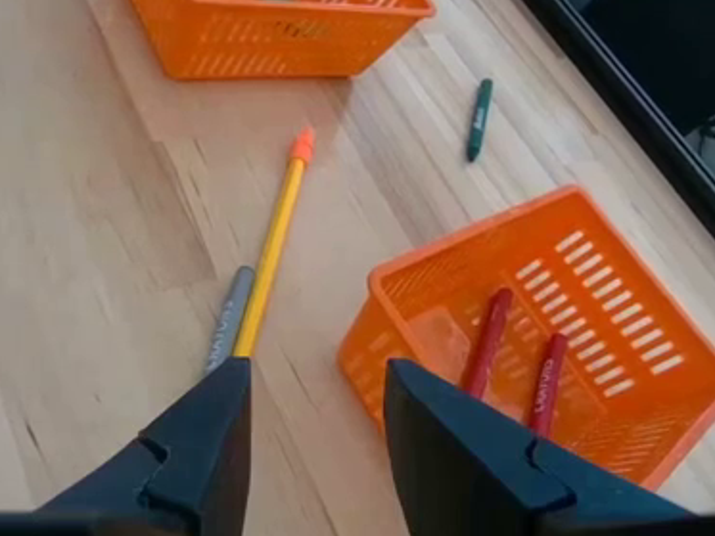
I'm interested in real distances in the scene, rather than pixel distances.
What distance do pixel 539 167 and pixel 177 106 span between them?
0.793ft

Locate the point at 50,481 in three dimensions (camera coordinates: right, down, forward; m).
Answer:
(-0.095, 0.067, 0.181)

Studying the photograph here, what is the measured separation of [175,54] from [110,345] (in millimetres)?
145

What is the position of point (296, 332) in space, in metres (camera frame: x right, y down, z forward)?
(-0.026, 0.027, 0.258)

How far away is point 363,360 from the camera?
24.1 cm

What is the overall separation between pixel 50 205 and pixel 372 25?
18.7 centimetres

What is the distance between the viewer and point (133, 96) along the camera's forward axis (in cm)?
28.2

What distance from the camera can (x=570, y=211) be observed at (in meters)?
0.31

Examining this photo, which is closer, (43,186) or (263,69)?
(43,186)

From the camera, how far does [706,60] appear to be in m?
2.18

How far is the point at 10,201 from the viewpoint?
0.22 m

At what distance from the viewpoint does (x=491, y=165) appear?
399 millimetres

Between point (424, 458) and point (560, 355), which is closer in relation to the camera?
point (424, 458)

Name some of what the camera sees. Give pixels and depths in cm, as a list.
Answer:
- loose yellow pencil (273,255): 26.8 cm

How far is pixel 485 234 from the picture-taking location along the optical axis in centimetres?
26.8

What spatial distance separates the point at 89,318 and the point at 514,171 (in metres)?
0.28

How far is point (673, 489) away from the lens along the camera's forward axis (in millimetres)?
323

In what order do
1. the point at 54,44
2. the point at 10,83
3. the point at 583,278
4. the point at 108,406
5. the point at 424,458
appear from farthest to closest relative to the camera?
1. the point at 583,278
2. the point at 54,44
3. the point at 10,83
4. the point at 108,406
5. the point at 424,458
